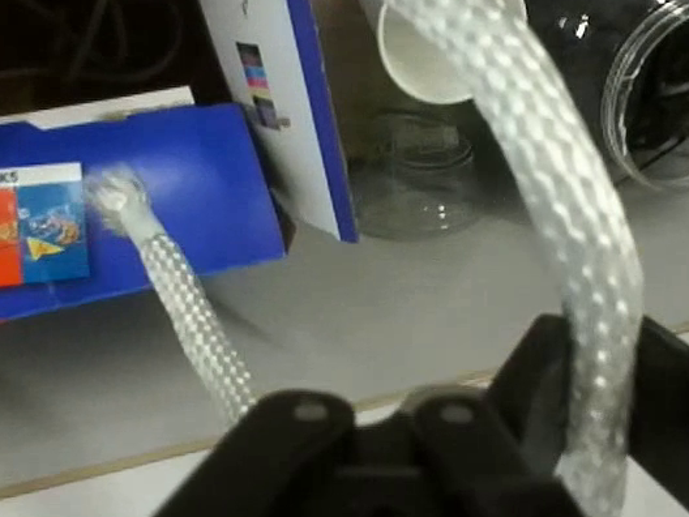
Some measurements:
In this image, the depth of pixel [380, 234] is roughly 64 cm.
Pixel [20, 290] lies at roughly 41 cm from the camera.
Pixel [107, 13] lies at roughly 59 cm from the camera.
